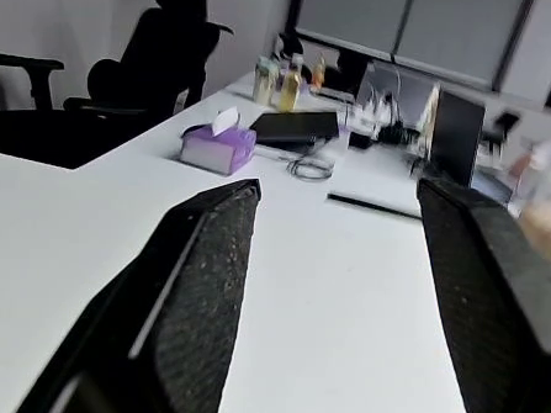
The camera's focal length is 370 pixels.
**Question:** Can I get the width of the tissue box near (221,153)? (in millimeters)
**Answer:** 65 mm

